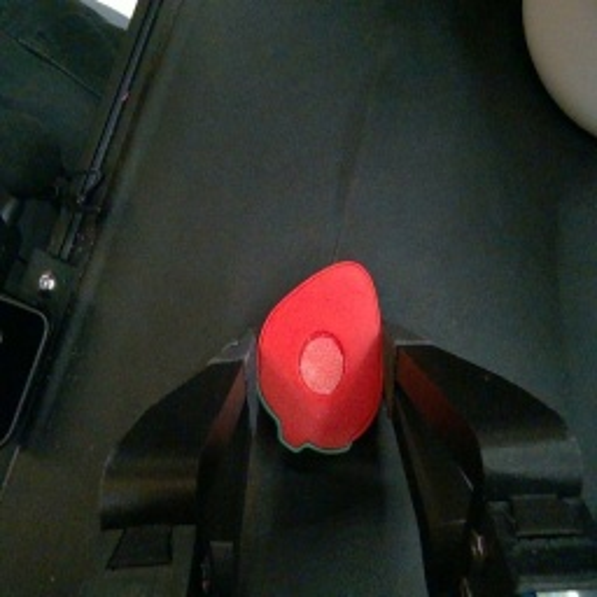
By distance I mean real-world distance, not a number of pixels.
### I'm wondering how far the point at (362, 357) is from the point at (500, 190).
Approx. 4 in

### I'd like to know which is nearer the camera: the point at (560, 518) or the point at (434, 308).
The point at (560, 518)

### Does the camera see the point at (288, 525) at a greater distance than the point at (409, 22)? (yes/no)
No

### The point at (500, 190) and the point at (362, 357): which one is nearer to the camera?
The point at (362, 357)

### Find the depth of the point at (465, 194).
Approx. 7 in

